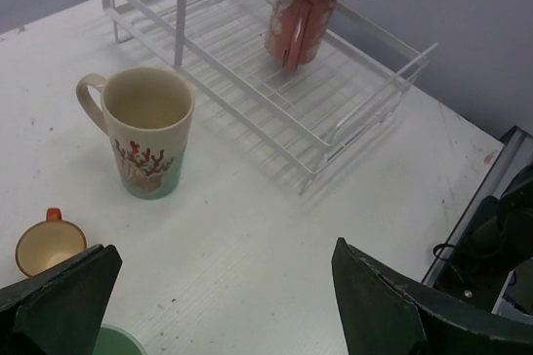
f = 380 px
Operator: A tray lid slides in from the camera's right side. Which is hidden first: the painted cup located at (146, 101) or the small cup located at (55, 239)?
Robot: the painted cup
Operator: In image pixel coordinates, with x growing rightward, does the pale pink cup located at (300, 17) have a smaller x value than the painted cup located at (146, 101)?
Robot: no
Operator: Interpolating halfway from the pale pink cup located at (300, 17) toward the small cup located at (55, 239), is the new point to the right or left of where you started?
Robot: left
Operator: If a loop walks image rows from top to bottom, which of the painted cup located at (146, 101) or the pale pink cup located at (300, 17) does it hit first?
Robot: the pale pink cup
